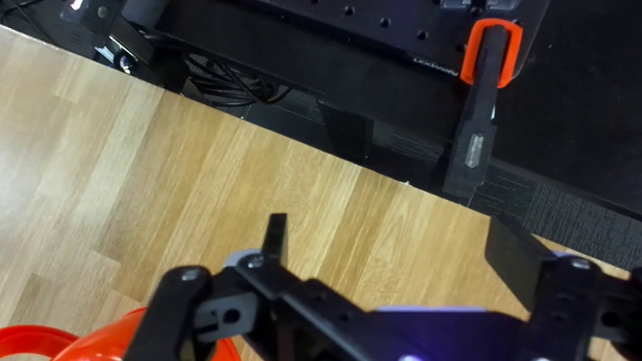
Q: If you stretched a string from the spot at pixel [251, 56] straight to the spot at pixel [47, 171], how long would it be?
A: ~18.8 centimeters
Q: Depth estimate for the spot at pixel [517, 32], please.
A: ~22.8 centimeters
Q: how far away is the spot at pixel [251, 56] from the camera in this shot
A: ~27.2 centimeters
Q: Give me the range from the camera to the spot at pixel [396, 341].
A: ~7.4 centimeters
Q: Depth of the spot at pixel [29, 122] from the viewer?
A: ~30.0 centimeters
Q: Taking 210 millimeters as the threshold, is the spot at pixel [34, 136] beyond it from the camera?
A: Yes
